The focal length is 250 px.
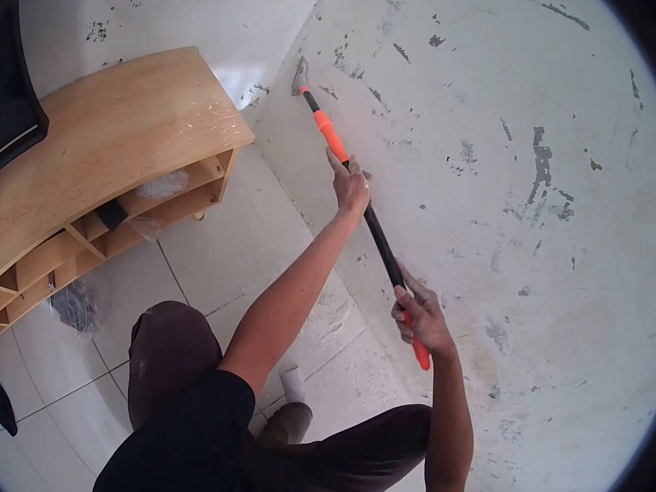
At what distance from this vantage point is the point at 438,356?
359 mm

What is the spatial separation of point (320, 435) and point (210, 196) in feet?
2.399

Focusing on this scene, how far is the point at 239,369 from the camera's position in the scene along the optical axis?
0.883 feet

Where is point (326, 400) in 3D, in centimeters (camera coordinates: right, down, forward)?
(0.5, 46.1, 65.6)

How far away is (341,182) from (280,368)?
505mm

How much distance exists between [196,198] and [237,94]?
0.329 metres

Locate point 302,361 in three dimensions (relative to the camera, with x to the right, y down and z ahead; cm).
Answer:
(-6.9, 32.9, 66.3)

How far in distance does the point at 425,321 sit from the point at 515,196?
0.264 meters

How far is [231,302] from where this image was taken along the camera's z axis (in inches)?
24.67

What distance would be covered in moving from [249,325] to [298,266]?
4.47 inches

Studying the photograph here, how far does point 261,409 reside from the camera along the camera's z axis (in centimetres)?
57.1

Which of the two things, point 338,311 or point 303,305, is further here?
point 338,311

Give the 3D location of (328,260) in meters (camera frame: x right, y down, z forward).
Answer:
(0.002, 0.023, 0.396)

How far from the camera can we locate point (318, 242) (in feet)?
1.285

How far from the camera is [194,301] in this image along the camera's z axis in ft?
1.889

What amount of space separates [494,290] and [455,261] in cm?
10.8

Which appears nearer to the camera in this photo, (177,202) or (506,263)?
(506,263)

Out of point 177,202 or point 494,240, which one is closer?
point 494,240

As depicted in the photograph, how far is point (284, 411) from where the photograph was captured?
566mm

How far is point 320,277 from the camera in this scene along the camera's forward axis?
386mm

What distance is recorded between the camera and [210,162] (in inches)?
17.05

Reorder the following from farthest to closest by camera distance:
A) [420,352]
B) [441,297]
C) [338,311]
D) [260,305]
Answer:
[338,311], [441,297], [420,352], [260,305]

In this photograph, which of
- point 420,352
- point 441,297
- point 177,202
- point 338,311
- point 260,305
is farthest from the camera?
point 338,311
